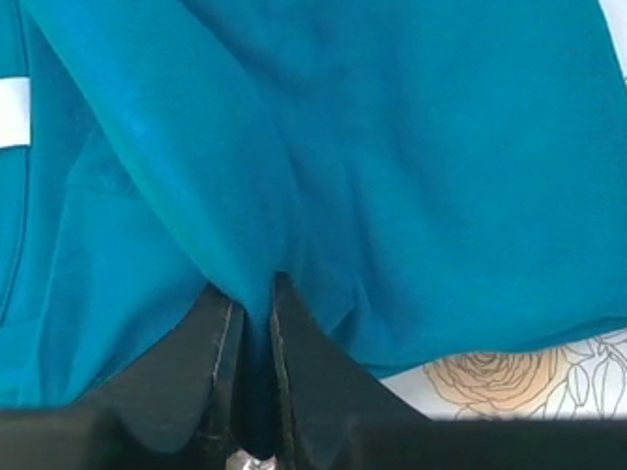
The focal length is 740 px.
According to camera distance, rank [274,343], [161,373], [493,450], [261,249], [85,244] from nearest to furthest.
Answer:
1. [493,450]
2. [161,373]
3. [274,343]
4. [261,249]
5. [85,244]

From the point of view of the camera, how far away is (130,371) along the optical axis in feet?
0.295

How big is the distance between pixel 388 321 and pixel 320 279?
0.022 m

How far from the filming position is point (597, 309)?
19.3 centimetres

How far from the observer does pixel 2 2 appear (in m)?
0.252

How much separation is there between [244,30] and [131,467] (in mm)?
185

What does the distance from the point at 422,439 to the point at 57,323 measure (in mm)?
209

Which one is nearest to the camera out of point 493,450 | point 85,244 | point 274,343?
point 493,450

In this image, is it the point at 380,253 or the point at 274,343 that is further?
the point at 380,253

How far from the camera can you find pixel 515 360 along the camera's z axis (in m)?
0.215

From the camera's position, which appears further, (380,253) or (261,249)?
(380,253)

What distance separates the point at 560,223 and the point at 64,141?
0.513 ft

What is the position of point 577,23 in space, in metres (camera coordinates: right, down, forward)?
(0.071, -0.057, 0.200)

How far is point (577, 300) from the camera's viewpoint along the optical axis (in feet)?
0.630

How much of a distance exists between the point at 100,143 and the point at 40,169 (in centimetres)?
2.6

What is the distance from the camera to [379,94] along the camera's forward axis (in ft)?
0.674

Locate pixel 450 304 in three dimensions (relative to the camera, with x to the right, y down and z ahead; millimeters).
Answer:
(35, 18, 196)

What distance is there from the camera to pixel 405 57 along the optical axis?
204 millimetres

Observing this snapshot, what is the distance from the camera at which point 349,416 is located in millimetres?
78

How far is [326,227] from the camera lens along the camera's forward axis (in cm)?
20.2

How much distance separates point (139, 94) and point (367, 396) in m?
0.093

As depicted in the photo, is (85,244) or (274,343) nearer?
(274,343)

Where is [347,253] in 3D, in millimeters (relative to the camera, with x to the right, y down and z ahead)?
(9, 5, 201)
